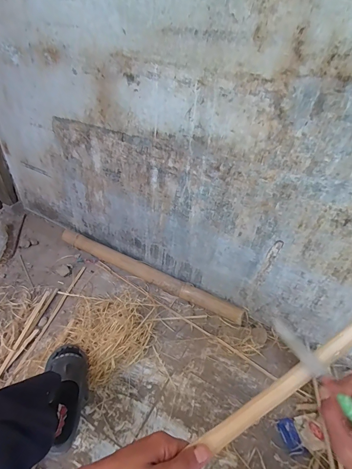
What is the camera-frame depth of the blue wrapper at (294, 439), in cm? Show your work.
Edge pixels: (286, 417), (303, 455)
True size across the line of sight: about 12.0 cm
Size in pixels = sqrt((303 - 286)^2 + (455 - 417)^2) = 42 px
Focal length: about 290 px
Distance from the camera = focal length * true size / size in pixels = 290 * 12.0 / 42 = 82.9 cm
